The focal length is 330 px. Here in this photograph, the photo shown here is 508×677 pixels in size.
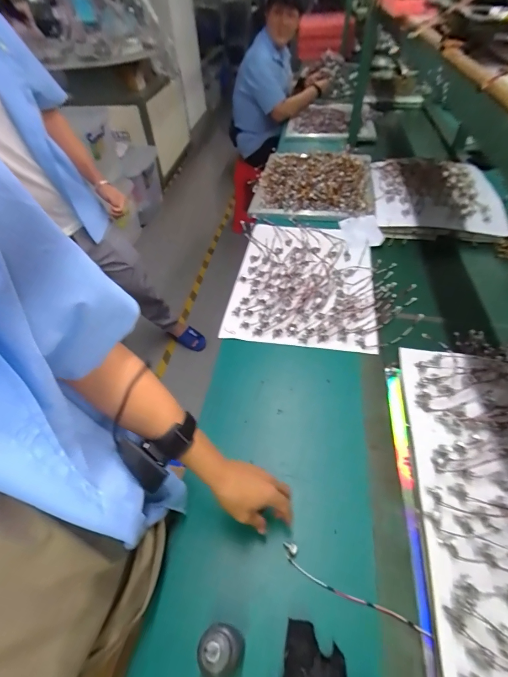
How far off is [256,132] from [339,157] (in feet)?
2.801

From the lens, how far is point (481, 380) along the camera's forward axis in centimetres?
54.6

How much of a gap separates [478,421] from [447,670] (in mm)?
303

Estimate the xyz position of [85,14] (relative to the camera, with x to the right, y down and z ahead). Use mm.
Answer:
(-1005, -1932, 1969)

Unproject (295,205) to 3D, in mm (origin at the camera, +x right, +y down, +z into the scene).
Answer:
(133, -429, 1063)

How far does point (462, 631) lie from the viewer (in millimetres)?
348

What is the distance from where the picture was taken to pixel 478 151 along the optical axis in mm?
1169

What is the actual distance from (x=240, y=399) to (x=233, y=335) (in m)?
0.166

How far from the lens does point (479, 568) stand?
384mm

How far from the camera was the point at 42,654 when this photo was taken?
0.261 m

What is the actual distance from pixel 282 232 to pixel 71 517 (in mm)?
917

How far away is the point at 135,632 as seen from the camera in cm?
41.1

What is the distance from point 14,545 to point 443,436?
0.535m

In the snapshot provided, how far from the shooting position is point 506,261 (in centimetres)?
86.5

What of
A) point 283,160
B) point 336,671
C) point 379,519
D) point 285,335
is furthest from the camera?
point 283,160

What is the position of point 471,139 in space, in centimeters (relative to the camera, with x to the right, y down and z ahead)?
(75.5, -69.2, 114.6)

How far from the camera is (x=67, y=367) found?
0.989ft

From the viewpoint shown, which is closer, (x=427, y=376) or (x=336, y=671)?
(x=336, y=671)

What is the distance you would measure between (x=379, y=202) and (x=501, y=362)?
0.610 meters

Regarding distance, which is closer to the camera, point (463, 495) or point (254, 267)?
point (463, 495)

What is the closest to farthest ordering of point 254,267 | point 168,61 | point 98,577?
point 98,577 < point 254,267 < point 168,61

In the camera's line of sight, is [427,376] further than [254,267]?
No

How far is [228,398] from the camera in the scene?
65.2 centimetres
